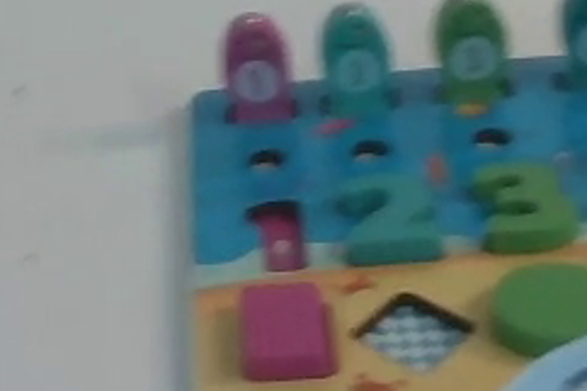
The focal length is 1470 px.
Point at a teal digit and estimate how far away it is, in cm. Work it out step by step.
Location: (396, 229)
Edges: (355, 224), (435, 214)
Apparent size = √((435 - 355)² + (224 - 214)²) = 81 px
Real size ≈ 2.4 cm
Depth = focal length · real size / apparent size = 1470 · 2.4 / 81 = 43.6 cm
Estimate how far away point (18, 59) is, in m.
0.582
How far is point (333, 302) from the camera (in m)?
0.401
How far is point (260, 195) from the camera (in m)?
0.455
